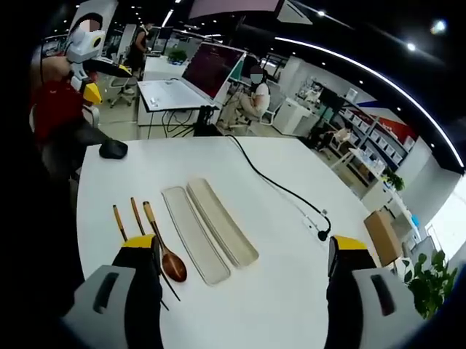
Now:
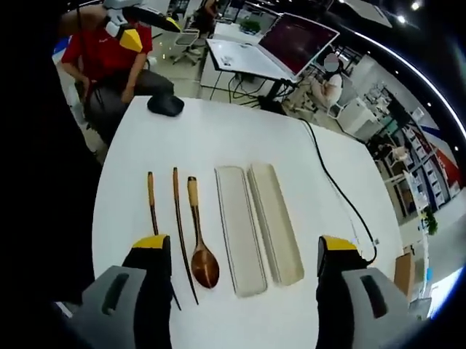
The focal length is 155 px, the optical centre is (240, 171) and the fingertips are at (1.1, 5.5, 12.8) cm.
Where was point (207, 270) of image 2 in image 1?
[176, 268]
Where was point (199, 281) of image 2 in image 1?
[173, 277]
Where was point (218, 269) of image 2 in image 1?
[184, 266]
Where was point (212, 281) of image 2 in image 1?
[182, 276]
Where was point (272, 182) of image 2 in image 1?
[208, 192]
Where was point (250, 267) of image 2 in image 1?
[210, 259]
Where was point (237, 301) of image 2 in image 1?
[208, 288]
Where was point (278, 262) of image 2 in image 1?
[231, 250]
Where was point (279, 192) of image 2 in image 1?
[215, 198]
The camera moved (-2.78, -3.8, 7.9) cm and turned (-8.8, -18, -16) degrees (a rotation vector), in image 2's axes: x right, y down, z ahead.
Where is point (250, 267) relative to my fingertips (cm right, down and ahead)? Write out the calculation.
Same point in image 1: (210, 259)
Lens distortion: too large to triangulate
Estimated depth ~ 21.7 cm
Right of the camera ~ 1.5 cm
Down from the camera ~ 15.8 cm
Offset = (right, down, depth) - fingertips = (1.5, 15.8, 21.7) - (1.1, 5.5, 12.8) = (0.4, 10.3, 8.9) cm
Would the fingertips close on that exact spot? no
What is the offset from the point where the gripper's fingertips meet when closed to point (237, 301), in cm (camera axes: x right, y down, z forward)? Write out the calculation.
Same point in image 1: (208, 288)
Lens distortion: too large to triangulate
Estimated depth ~ 17.8 cm
Right of the camera ~ -0.6 cm
Down from the camera ~ 20.6 cm
Offset = (right, down, depth) - fingertips = (-0.6, 20.6, 17.8) - (1.1, 5.5, 12.8) = (-1.7, 15.1, 5.0) cm
Would the fingertips close on that exact spot? no
